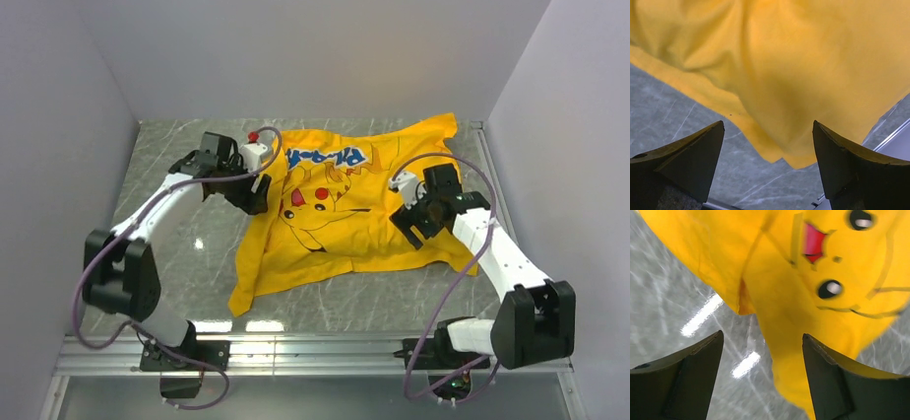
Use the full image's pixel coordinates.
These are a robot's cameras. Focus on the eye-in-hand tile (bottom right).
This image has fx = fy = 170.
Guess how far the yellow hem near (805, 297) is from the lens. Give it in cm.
16.1 cm

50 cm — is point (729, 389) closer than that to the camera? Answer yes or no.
Yes

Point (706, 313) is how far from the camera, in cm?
26.6 cm

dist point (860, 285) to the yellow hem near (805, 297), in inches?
2.8 in

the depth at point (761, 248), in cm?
13.7 cm

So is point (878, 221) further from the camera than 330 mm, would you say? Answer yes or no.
No

